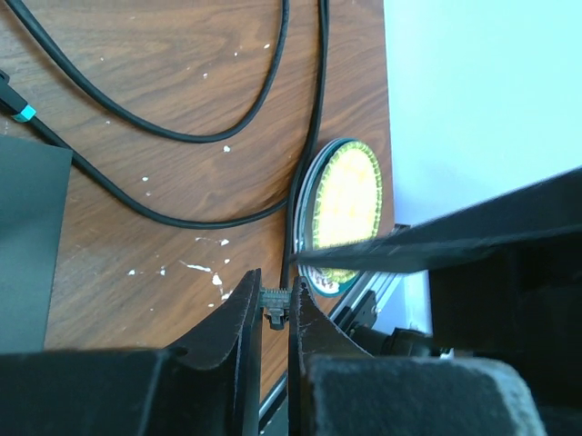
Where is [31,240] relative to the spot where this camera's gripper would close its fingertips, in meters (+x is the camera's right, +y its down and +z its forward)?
(-0.127, -0.015, 0.030)

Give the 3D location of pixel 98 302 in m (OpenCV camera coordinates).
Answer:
(-0.133, 0.055, 0.236)

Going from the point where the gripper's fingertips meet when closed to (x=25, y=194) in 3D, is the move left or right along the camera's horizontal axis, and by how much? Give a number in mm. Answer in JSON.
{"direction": "left", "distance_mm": 126}

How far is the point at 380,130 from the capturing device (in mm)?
580

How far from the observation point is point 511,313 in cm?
14.3

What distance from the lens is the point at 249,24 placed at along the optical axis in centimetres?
31.1

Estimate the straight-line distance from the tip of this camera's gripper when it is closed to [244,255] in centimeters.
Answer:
20.5

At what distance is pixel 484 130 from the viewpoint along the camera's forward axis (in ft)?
1.92

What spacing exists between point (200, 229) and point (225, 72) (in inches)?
5.26

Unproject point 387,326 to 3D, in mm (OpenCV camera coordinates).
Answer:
(193, 224, 750)

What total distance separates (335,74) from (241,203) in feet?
0.72

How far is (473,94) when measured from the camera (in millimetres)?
569

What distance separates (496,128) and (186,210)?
1.720ft

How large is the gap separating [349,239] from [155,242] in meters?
0.28

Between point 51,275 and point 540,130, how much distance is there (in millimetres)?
641

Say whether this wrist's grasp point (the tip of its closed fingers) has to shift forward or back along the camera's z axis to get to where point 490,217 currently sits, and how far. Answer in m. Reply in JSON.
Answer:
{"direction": "back", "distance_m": 0.018}

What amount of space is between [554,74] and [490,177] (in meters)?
0.18

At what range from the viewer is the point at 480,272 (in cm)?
15.6

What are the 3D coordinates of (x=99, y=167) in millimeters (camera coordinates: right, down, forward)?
(-126, -34, 225)

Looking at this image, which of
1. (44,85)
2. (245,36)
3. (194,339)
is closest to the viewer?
(194,339)

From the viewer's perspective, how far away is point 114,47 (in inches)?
8.70

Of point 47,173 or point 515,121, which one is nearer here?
point 47,173

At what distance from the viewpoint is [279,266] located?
0.40 m

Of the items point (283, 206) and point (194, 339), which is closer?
point (194, 339)

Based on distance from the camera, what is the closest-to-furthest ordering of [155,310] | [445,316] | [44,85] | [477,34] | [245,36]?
[445,316], [44,85], [155,310], [245,36], [477,34]

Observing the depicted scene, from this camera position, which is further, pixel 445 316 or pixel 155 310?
pixel 155 310

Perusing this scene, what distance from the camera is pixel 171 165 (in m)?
0.27
